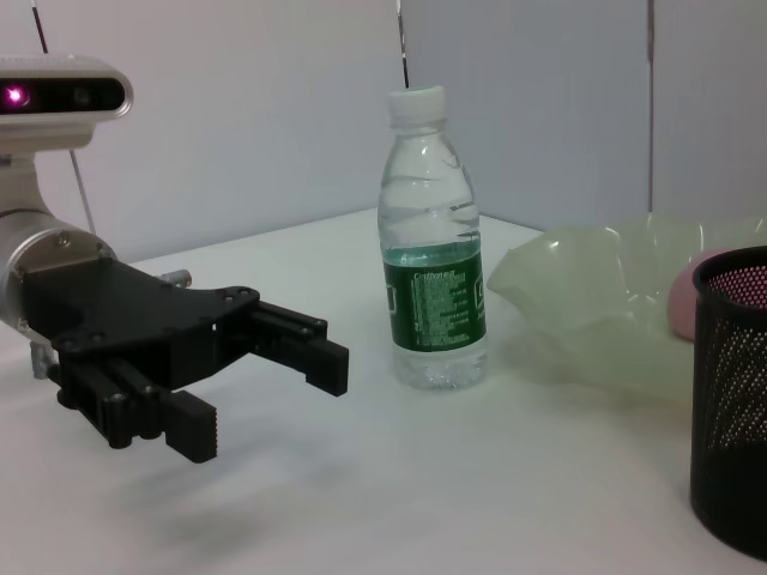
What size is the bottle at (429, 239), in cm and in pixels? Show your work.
True size: about 17.6 cm
Opposite edges: (420, 90), (440, 389)
Size in pixels = sqrt((440 - 420)^2 + (389 - 90)^2) = 300 px
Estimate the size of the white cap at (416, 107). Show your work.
True size: about 3.0 cm
Opposite edges: (390, 110), (445, 104)
Size in pixels = sqrt((445 - 390)^2 + (110 - 104)^2) = 55 px
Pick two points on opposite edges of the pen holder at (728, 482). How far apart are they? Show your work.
True size: about 11.8 cm
Opposite edges: (728, 253), (728, 544)
Size in pixels = 544 - 253 = 291 px
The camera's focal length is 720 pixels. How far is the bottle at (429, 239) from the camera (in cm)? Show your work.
Distance from the camera = focal length * true size / size in pixels = 720 * 17.6 / 300 = 42.2 cm
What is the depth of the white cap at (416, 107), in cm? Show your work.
Distance from the camera = focal length * true size / size in pixels = 720 * 3.0 / 55 = 39.3 cm
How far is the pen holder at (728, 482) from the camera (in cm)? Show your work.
Distance from the camera = focal length * true size / size in pixels = 720 * 11.8 / 291 = 29.2 cm
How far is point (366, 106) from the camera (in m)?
0.896
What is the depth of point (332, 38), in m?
0.855
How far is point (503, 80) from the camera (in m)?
0.736
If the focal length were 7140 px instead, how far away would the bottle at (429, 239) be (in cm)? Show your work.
Distance from the camera = focal length * true size / size in pixels = 7140 * 17.6 / 300 = 418.9 cm
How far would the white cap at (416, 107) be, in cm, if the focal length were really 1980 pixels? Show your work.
Distance from the camera = focal length * true size / size in pixels = 1980 * 3.0 / 55 = 108.0 cm
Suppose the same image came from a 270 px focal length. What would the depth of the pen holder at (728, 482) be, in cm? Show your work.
Distance from the camera = focal length * true size / size in pixels = 270 * 11.8 / 291 = 10.9 cm
